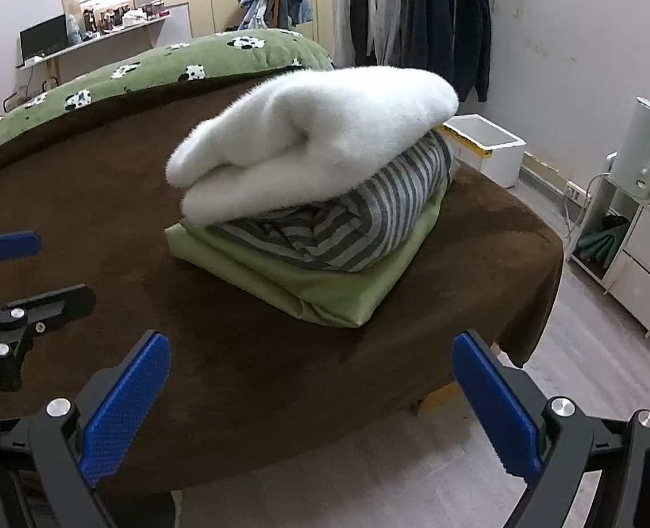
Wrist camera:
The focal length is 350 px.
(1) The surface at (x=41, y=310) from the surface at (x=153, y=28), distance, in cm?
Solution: ~238.7cm
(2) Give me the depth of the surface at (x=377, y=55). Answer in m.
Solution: About 1.360m from the camera.
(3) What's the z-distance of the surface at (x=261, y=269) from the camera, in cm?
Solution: 35.4cm, roughly.
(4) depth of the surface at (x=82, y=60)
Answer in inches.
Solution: About 62.3in.
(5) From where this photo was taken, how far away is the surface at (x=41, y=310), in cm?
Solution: The surface at (x=41, y=310) sits about 13.2cm away.
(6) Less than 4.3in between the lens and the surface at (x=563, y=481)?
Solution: Yep
